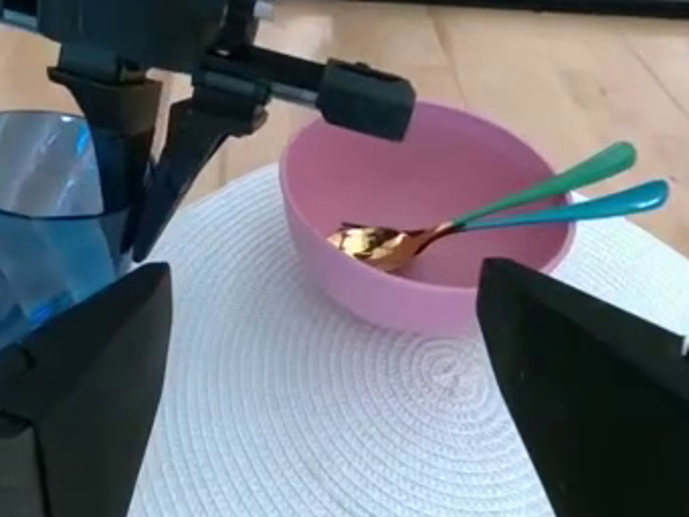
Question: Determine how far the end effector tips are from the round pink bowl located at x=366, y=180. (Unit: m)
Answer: The separation between the fingertips and the round pink bowl located at x=366, y=180 measures 0.297 m.

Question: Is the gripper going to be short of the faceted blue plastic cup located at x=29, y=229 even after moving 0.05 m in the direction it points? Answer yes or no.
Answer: Yes.

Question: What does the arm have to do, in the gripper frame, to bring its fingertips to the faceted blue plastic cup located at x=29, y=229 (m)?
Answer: The hand-frame displacement from the fingertips to the faceted blue plastic cup located at x=29, y=229 is 0.094 m to the left, 0.046 m down and 0.118 m forward.

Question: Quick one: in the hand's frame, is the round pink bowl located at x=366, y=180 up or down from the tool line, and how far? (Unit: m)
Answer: The TCP, moving up or down in the tool frame to center on the round pink bowl located at x=366, y=180, needs to go 0.090 m down.

